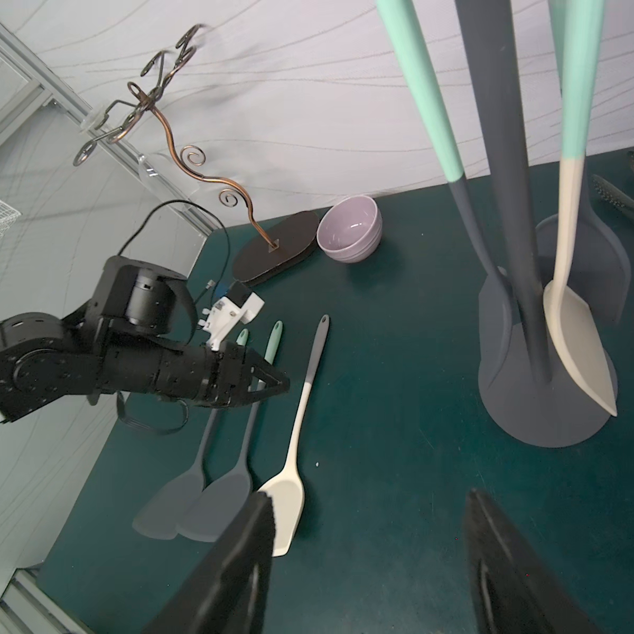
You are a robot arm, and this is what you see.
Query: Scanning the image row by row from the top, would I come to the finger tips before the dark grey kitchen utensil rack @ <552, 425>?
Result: No.
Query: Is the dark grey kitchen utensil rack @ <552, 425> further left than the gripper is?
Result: No.
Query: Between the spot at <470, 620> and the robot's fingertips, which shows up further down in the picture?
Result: The spot at <470, 620>.
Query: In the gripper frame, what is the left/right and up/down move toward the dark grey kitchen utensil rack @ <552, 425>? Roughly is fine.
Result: Right by 198 mm, then down by 184 mm.
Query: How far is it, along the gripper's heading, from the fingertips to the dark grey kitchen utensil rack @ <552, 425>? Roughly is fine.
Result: ~226 mm.
